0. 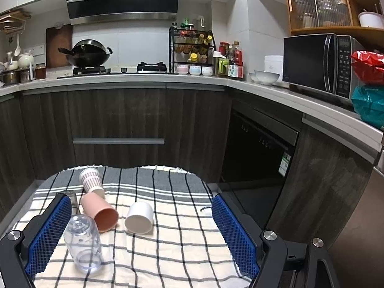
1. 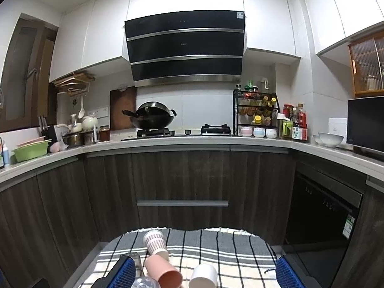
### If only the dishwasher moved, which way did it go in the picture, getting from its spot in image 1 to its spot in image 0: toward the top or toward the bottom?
toward the top

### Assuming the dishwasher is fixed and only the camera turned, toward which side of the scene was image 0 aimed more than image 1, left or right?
right

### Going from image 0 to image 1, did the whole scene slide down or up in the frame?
down

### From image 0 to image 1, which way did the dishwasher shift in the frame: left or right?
right

